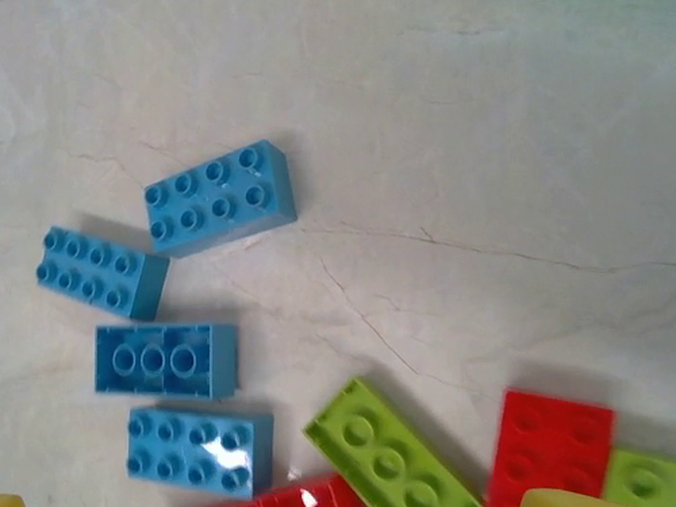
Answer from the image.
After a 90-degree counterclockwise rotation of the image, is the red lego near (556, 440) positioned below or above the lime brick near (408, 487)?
above

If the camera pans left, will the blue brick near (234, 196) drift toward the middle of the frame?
yes

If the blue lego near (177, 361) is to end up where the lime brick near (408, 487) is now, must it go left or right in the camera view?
right

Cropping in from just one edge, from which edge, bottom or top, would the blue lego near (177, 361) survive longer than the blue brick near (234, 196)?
top

